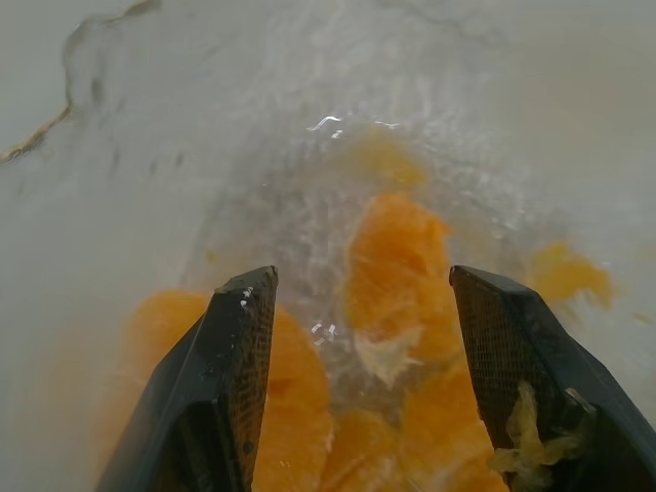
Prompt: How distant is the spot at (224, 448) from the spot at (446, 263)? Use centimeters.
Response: 8.9 cm.

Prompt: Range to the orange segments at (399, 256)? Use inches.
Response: 4.9 in.

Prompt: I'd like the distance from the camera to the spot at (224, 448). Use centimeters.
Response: 6.1 cm.

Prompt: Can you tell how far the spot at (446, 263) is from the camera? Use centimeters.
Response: 12.8 cm.

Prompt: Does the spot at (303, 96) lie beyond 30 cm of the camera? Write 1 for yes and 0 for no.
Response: 0

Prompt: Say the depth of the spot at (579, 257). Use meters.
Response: 0.147 m.

